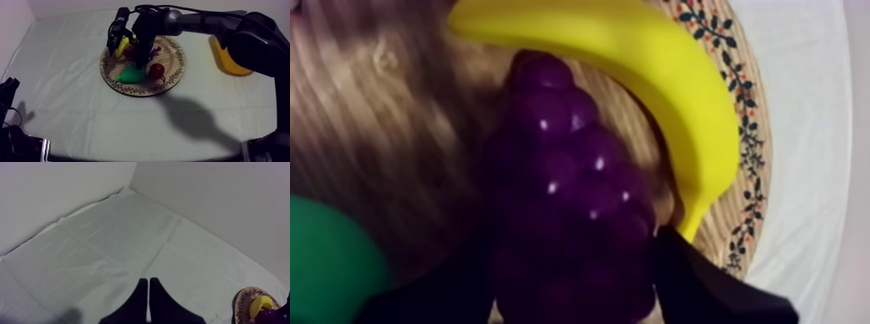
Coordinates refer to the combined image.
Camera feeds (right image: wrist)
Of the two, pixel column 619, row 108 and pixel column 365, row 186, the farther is pixel column 619, row 108.
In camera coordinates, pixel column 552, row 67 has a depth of 4 inches.
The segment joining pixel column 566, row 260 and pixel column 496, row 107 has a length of 2 inches.
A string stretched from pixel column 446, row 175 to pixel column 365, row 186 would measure 1 inch.
